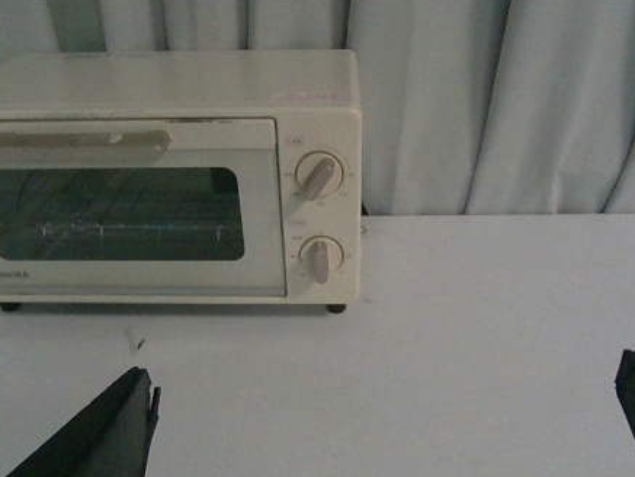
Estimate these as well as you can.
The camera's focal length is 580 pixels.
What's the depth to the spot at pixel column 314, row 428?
42.5 cm, roughly.
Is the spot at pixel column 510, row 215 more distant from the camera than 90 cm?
nope
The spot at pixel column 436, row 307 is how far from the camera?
Approximately 55.4 cm.
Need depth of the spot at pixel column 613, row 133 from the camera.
Close to 57.8 cm.
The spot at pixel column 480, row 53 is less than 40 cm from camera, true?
nope
